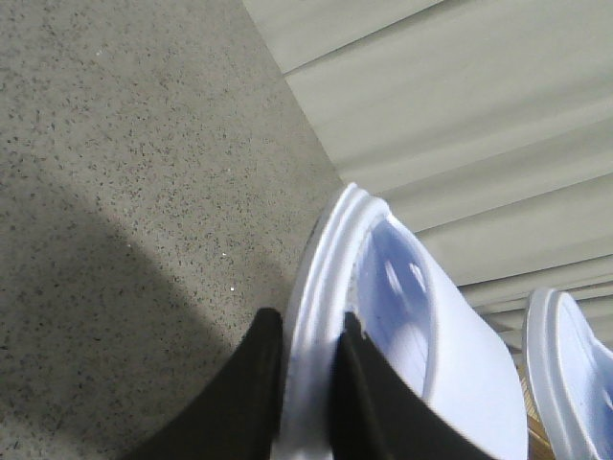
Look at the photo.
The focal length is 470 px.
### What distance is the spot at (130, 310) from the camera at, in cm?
About 26.7 cm.

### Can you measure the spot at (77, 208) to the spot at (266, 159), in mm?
It's about 257 mm.

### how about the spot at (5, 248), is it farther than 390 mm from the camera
No

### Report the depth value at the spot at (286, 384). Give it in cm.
That's 9.5 cm.

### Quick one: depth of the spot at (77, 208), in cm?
The camera is 24.9 cm from the spot at (77, 208).

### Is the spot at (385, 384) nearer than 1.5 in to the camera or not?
No

